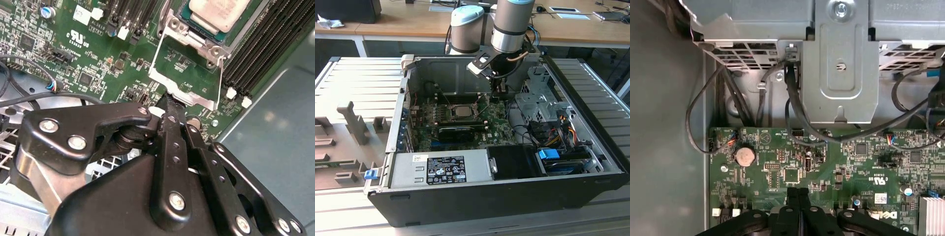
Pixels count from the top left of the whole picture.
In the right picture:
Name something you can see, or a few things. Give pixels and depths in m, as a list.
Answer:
- perforated drive cage (751, 55): 0.161 m

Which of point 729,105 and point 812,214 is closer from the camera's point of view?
point 812,214

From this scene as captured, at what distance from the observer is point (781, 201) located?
21.0cm

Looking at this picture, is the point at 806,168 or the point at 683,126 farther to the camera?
the point at 806,168

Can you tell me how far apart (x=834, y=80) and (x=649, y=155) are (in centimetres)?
12.8

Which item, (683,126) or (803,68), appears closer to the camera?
(803,68)

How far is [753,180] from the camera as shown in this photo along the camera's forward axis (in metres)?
0.210

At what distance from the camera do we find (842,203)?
0.209m

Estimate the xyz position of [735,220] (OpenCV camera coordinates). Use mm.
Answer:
(-26, 51, 99)

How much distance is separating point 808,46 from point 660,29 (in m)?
0.103

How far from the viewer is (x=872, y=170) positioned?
0.208 metres

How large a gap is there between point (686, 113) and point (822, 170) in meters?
0.144

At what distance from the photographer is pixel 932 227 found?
0.652 feet

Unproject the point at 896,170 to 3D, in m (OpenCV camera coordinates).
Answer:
(0.118, 0.054, 0.207)

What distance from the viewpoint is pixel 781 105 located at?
22.2 centimetres

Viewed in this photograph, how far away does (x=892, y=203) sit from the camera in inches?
8.19

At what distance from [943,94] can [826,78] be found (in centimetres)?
9.7

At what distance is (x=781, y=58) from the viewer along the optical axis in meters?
0.167
